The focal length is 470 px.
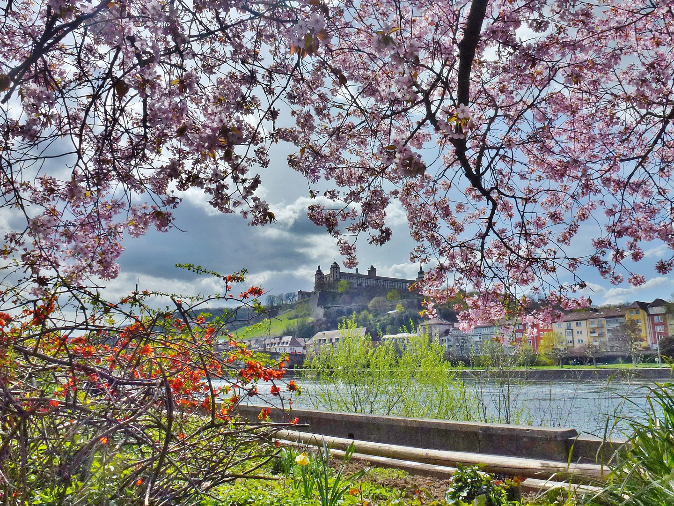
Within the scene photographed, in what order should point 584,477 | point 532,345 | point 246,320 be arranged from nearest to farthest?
point 584,477 < point 246,320 < point 532,345

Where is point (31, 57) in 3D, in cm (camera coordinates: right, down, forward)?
(-188, -120, 284)

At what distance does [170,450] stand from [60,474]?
547 mm

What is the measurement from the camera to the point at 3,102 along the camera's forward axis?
310 centimetres

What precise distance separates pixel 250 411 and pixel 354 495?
3582 mm

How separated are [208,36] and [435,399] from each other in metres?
5.67

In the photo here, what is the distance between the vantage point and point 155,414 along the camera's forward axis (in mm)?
2751

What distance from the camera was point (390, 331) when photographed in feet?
195

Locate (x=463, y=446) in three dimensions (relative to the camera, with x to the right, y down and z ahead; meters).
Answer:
(1.21, 1.84, 4.45)

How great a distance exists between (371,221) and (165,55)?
3031mm

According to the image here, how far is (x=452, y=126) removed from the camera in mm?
2853

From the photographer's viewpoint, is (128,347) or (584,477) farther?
(128,347)

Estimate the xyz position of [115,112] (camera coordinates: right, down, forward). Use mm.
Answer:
(-1640, -1042, 3438)

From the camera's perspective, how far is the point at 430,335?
26.2 feet

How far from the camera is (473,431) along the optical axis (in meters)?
4.37

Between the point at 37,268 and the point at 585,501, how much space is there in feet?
13.5

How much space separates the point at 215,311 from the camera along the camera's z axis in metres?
4.95

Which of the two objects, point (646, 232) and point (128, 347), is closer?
point (128, 347)

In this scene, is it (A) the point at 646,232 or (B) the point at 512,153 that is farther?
(A) the point at 646,232

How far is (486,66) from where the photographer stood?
5.35m

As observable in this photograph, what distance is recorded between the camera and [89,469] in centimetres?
205

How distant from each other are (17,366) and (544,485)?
2933mm

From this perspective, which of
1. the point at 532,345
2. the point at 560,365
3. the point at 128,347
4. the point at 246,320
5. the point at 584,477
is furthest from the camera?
the point at 560,365
